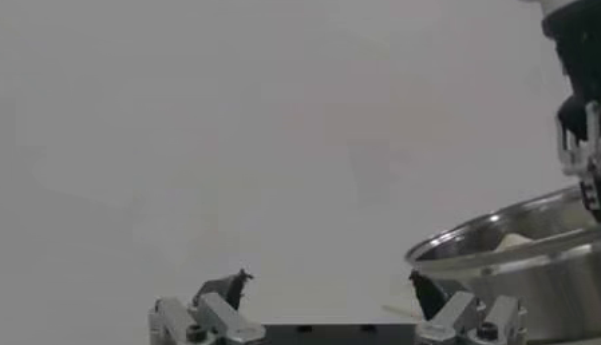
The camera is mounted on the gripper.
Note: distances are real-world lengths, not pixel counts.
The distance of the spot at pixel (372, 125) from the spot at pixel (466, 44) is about 22.9 centimeters.
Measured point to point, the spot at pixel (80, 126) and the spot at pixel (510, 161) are 72.1 centimeters apart.
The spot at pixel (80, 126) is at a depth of 69.6 centimeters.
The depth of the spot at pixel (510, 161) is 76.8 centimeters.
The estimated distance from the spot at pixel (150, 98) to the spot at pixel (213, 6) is 18.5 centimeters.
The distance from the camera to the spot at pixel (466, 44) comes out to 78.2 centimeters.
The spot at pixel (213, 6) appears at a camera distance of 73.4 centimeters.
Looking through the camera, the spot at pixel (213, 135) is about 71.8 centimeters away.
